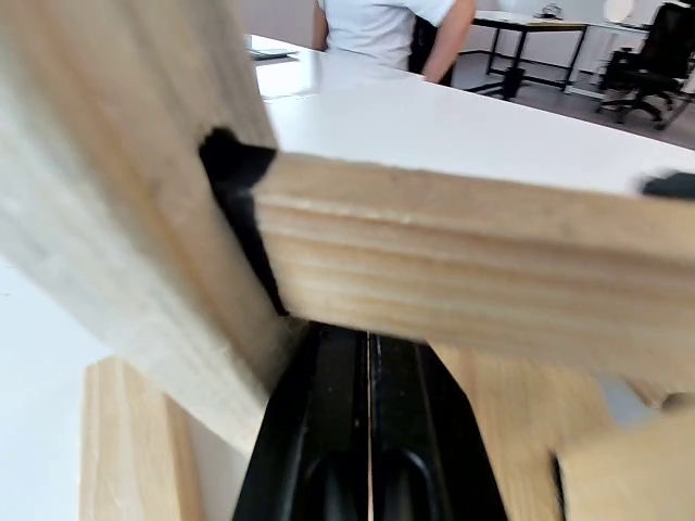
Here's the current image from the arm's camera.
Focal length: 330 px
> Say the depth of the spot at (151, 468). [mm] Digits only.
128
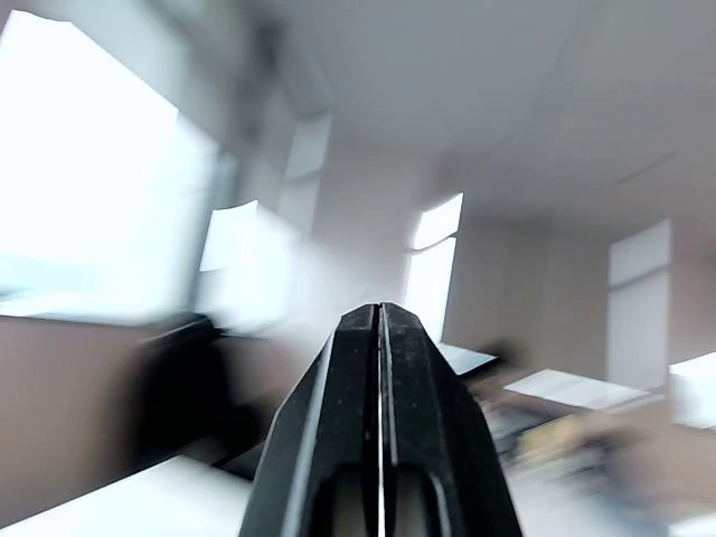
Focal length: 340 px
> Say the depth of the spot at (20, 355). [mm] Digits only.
961
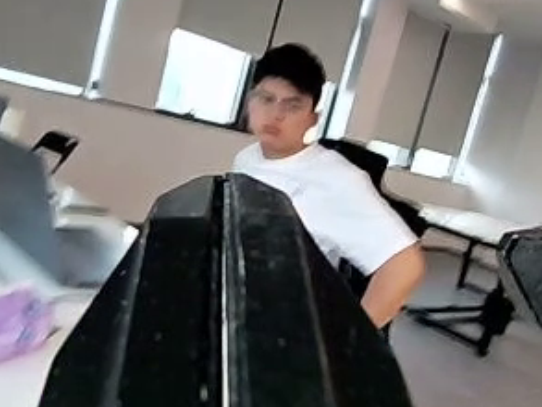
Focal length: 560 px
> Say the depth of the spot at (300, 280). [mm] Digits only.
68
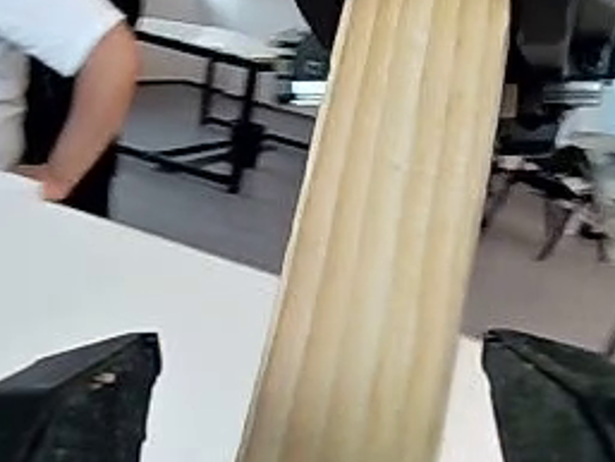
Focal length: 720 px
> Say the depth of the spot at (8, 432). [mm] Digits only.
66
